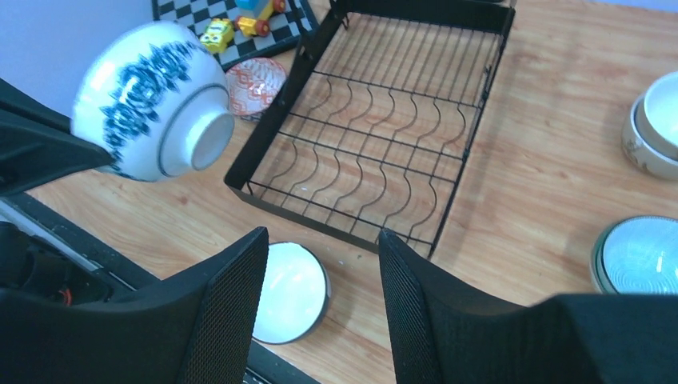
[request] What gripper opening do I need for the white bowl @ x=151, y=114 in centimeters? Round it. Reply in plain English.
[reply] That'd be about 9 cm.
